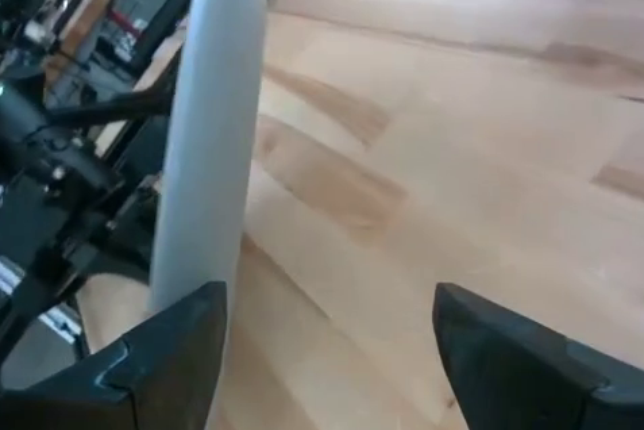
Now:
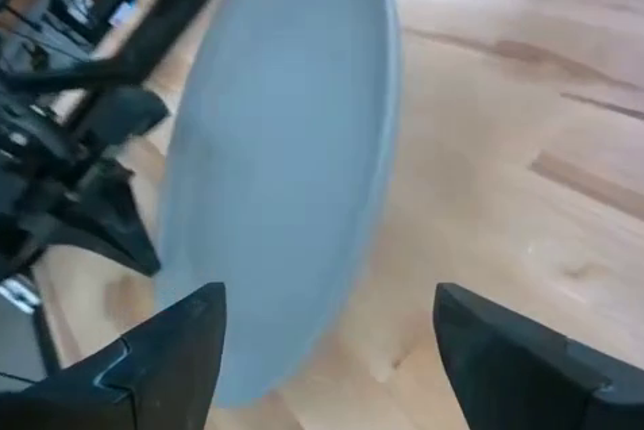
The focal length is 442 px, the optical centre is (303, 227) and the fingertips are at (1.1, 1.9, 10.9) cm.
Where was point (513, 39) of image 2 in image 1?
[565, 43]
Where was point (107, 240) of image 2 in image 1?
[144, 267]
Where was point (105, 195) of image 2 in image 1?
[142, 223]
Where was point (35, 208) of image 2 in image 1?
[76, 239]
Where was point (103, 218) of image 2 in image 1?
[141, 246]
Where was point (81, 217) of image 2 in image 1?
[121, 245]
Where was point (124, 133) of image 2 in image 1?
[159, 161]
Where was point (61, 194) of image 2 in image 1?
[101, 223]
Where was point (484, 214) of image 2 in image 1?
[546, 236]
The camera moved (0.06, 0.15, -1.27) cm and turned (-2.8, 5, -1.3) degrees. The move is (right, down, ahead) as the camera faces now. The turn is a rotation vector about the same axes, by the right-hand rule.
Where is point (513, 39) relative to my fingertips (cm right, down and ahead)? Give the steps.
In image 1: (565, 43)
Lens distortion: small, but there's too little parallax to triangulate reliably
Depth by eye ≈ 25.5 cm
Right of the camera ≈ 12.2 cm
Down from the camera ≈ -11.0 cm
Offset = (right, down, depth) − fingertips = (12.2, -11.0, 25.5) − (1.1, 1.9, 10.9) = (11.1, -12.9, 14.6) cm
Between the fingers? no
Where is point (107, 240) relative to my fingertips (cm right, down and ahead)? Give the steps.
In image 1: (144, 267)
Lens distortion: small
Without the rotation = (144, 267) rotated by (2.8, -5, 1.3) degrees = (99, 242)
Shift in x = 99 − 107 = -8 px, too small to triangulate
Depth by eye ≈ 30.6 cm
Right of the camera ≈ -13.7 cm
Down from the camera ≈ 0.8 cm
Offset = (right, down, depth) − fingertips = (-13.7, 0.8, 30.6) − (1.1, 1.9, 10.9) = (-14.8, -1.1, 19.7) cm
Between the fingers? no
